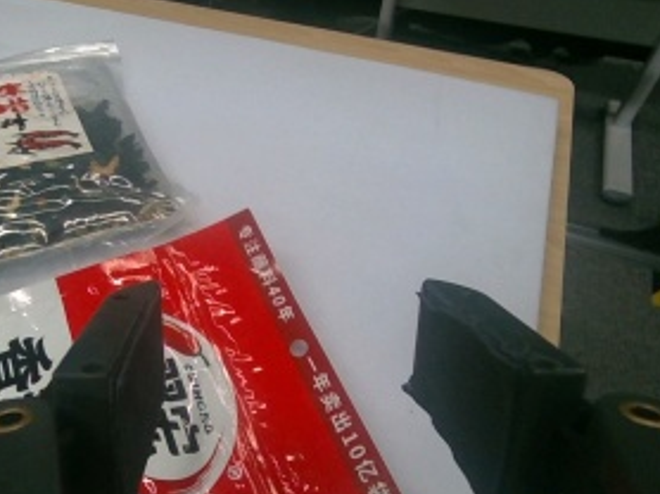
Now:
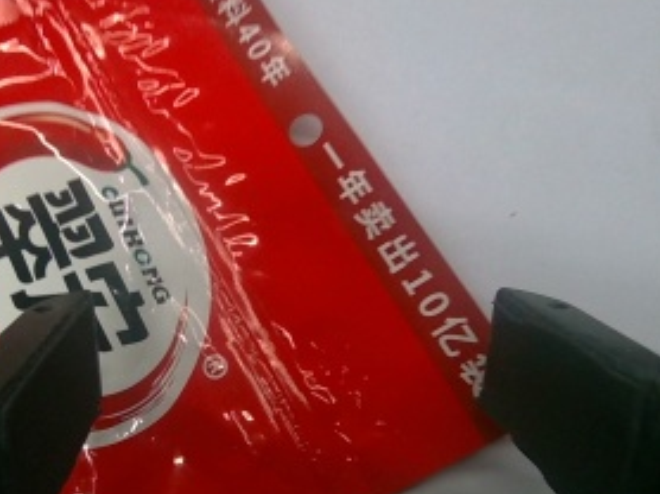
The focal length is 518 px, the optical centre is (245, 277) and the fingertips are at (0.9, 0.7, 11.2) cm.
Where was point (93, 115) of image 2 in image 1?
[184, 323]
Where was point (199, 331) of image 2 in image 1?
[228, 452]
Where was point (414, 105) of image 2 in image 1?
[360, 341]
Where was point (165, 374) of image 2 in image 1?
[205, 473]
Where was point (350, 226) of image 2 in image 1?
[316, 404]
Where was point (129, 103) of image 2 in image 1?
[204, 319]
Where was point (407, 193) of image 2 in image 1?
[350, 389]
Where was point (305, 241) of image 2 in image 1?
[291, 408]
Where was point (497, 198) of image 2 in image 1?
[401, 400]
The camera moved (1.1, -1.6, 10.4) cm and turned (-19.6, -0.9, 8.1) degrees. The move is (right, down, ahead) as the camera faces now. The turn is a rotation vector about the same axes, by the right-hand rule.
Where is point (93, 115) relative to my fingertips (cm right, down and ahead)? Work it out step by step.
Match in image 1: (184, 323)
Lens distortion: small
With the camera's turn undone = (184, 323) rotated by (19.6, 0.9, -8.1) degrees = (185, 151)
Parallax in x = 185 - 93 = 92 px
Pixels from centre = 185 - 245 = -60 px
Depth = (focal length * move right - pixels from centre * move ahead) / parallax = (518 * 1.1 - (-60) * 10.4) / 92 = (569.8 - (-624)) / 92 = 1193.8 / 92 = 13.0 cm
Right of the camera = (x - centre x) * depth / focal length = (93 - 245) * 13.0 / 518 = -3.8 cm
Down from the camera = (y - centre y) * depth / focal length = (115 - 277) * 13.0 / 518 = -4.1 cm
From the fingertips = (right, down, depth) - fingertips = (-3.8, -4.1, 13.0) - (0.9, 0.7, 11.2) = (-4.7, -4.8, 1.8) cm
Between the fingers? no
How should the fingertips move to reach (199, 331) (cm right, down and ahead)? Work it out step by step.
Match in image 1: (228, 452)
Lens distortion: small
With the camera's turn undone = (228, 452) rotated by (19.6, 0.9, -8.1) degrees = (248, 269)
Parallax in y = 269 - 331 = -62 px
Pixels from centre = 269 - 277 = -8 px
Depth = (focal length * move down - pixels from centre * move ahead) / parallax = (518 * (-1.6) - (-8) * 10.4) / (-62) = (-828.8 - (-83.2)) / (-62) = -745.6 / (-62) = 12.0 cm
Right of the camera = (x - centre x) * depth / focal length = (199 - 245) * 12.0 / 518 = -1.1 cm
Down from the camera = (y - centre y) * depth / focal length = (331 - 277) * 12.0 / 518 = 1.3 cm
From the fingertips = (right, down, depth) - fingertips = (-1.1, 1.3, 12.0) - (0.9, 0.7, 11.2) = (-2.0, 0.6, 0.8) cm
Between the fingers? maybe
